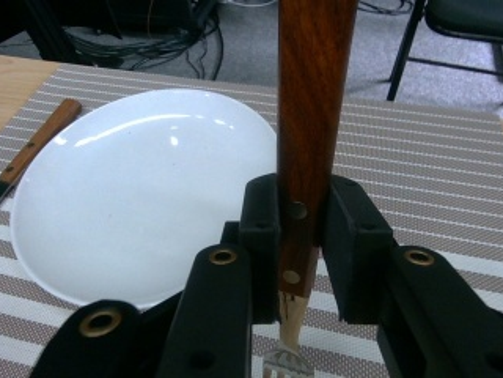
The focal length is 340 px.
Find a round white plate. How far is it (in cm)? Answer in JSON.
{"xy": [129, 194], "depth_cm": 26.7}
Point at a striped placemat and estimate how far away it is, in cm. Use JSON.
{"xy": [425, 156], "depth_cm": 28.4}
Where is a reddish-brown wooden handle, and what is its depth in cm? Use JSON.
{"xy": [316, 22], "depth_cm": 6.9}
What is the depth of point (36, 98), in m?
0.35
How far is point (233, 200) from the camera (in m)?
0.26
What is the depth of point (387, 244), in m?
0.07
